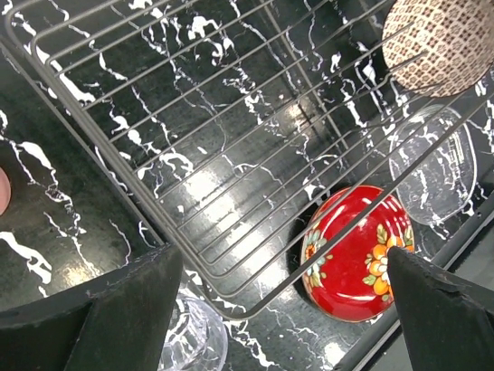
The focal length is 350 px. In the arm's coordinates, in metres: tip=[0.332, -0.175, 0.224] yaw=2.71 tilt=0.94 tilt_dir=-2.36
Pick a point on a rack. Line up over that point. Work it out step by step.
Rack: at (149, 118)
Spot straight below the gripper: (194, 225)
Gap right in the picture ≈ -0.041 m
Gap up in the picture ≈ 0.098 m
Picture right, in the arm's axes = (cos(yaw), sin(yaw)) = (cos(2.71), sin(2.71)) = (-0.908, 0.418)
Picture up, in the arm's axes = (-sin(yaw), cos(yaw)) = (-0.418, -0.908)
Move = gap right × picture right + gap up × picture up = -0.041 × (-0.908, 0.418) + 0.098 × (-0.418, -0.908) = (-0.004, -0.106) m
Target = tip + move = (0.332, -0.175) + (-0.004, -0.106) = (0.328, -0.281) m
Distance to move = √((-0.004)² + (-0.106)²) = 0.106 m
Lined up before moving (within 0.02 m)? 0.106 ≥ 0.02, so no
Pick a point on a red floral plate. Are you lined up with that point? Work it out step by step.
Red floral plate: at (346, 281)
Spot straight below the gripper: (194, 225)
Gap right in the picture ≈ 0.175 m
Gap up in the picture ≈ -0.068 m
Picture right, in the arm's axes = (cos(yaw), sin(yaw)) = (cos(2.71), sin(2.71)) = (-0.908, 0.418)
Picture up, in the arm's axes = (-sin(yaw), cos(yaw)) = (-0.418, -0.908)
Move = gap right × picture right + gap up × picture up = 0.175 × (-0.908, 0.418) + (-0.068) × (-0.418, -0.908) = (-0.130, 0.135) m
Target = tip + move = (0.332, -0.175) + (-0.130, 0.135) = (0.202, -0.040) m
Distance to move = √((-0.130)² + 0.135²) = 0.187 m
Lined up (within 0.02 m)? 0.187 ≥ 0.02, so no
